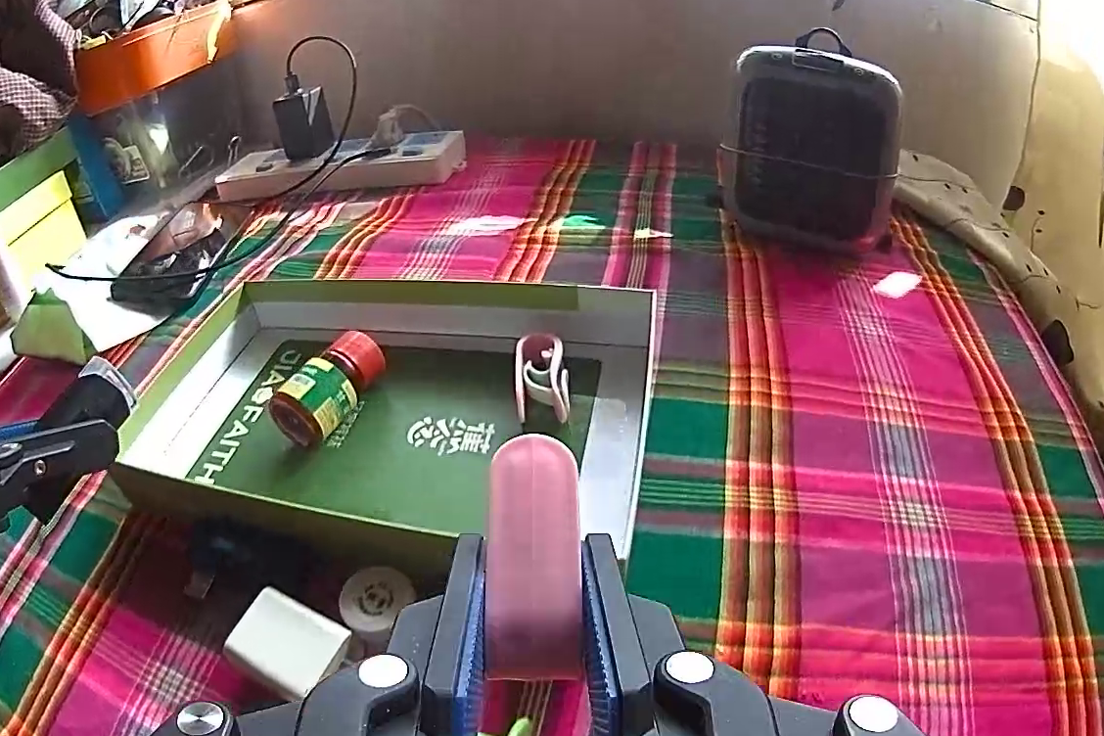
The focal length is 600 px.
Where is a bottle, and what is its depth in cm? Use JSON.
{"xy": [310, 405], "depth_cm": 25.6}
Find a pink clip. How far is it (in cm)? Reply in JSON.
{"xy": [538, 352], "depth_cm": 28.2}
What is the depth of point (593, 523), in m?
0.229
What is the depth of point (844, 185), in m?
0.324
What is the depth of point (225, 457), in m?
0.271
